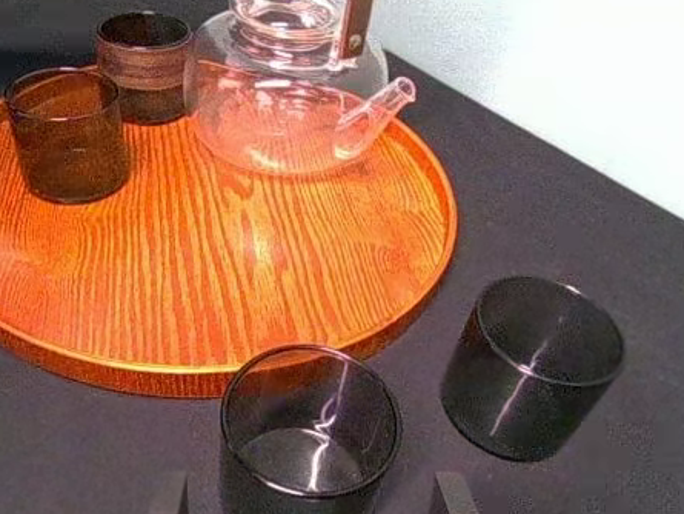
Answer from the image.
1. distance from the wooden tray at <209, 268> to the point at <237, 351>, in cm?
~6.4 cm
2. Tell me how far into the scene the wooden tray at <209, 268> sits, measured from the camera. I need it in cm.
~34.3 cm
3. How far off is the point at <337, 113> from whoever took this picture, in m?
~0.390 m
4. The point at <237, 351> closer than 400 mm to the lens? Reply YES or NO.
YES
